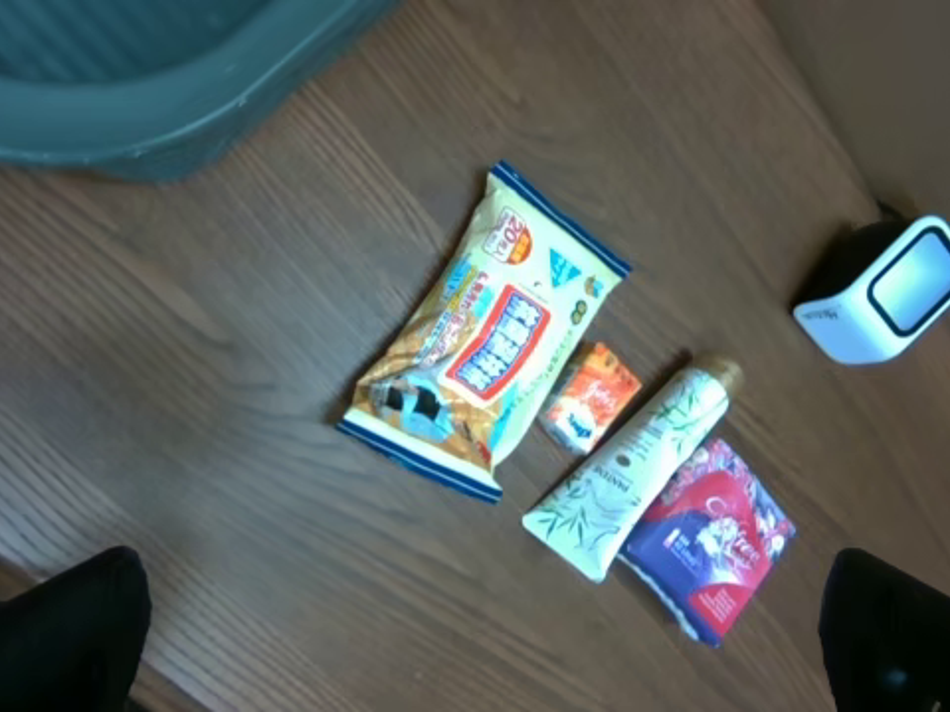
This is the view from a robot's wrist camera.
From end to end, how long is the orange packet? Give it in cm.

About 8.1 centimeters.

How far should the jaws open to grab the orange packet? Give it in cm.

Something like 5.3 centimeters.

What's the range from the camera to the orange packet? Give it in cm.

It's roughly 49.5 centimeters from the lens.

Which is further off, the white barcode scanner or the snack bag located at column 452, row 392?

That would be the white barcode scanner.

